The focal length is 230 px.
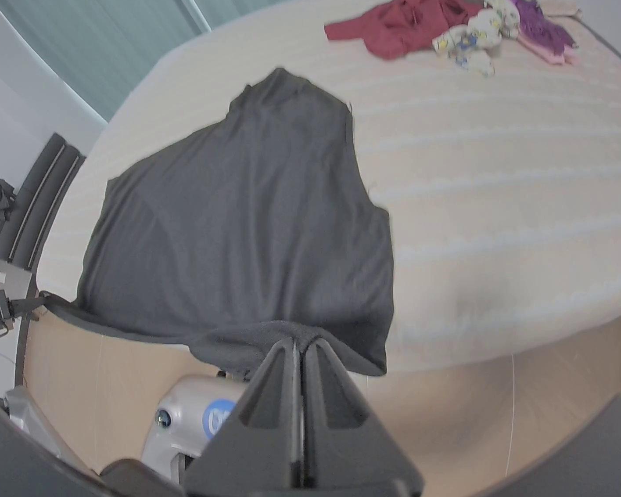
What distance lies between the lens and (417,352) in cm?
20.9

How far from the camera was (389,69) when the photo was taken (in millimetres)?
336

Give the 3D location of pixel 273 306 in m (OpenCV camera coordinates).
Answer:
(-0.039, 0.064, 0.244)

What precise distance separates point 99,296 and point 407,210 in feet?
1.723

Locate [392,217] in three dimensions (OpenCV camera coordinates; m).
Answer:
(0.092, -0.033, 0.249)

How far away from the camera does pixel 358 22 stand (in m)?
0.359

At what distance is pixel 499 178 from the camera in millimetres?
225

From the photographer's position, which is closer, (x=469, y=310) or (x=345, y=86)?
(x=469, y=310)

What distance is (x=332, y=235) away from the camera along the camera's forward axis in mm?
256

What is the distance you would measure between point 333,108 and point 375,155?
0.364 ft

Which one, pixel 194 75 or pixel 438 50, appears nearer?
pixel 438 50

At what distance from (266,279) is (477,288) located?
0.224 metres

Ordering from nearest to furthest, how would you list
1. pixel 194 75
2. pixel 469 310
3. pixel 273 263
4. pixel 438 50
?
pixel 469 310
pixel 273 263
pixel 438 50
pixel 194 75

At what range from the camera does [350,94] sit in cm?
33.7

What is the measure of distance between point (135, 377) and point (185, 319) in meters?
0.840

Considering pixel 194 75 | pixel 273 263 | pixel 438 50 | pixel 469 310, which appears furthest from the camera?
pixel 194 75

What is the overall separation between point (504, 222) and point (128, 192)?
659 mm

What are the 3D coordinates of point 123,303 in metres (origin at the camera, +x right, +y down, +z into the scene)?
(-0.306, 0.100, 0.305)

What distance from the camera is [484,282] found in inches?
7.88

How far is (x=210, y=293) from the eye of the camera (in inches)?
10.67

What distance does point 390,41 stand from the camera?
1.044 ft

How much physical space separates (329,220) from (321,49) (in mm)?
469

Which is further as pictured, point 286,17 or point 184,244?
point 286,17
